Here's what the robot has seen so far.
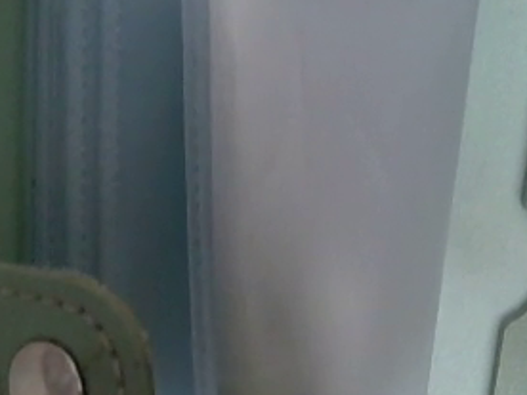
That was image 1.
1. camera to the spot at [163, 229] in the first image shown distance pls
Around 3.9in
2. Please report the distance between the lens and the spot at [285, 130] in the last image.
Around 3.7in
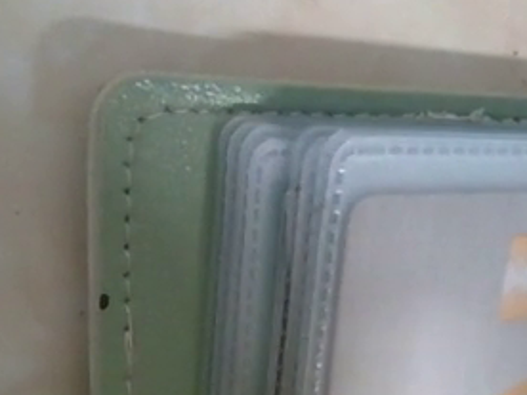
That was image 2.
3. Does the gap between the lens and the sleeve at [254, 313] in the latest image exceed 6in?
No
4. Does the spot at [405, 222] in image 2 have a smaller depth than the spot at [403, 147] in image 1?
Yes
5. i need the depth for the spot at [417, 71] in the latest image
Around 3.7in
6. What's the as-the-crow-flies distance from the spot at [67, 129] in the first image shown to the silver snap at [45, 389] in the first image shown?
Around 1.3in
